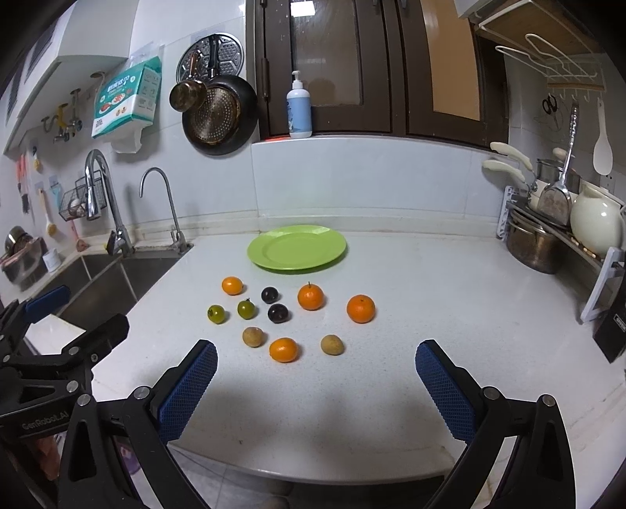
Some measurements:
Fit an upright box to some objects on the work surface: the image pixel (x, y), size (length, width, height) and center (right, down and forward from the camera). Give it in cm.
1. dark purple grape: [277, 313], [2.8, 1.5, 2.5], [-5.0, 8.9, 33.9] cm

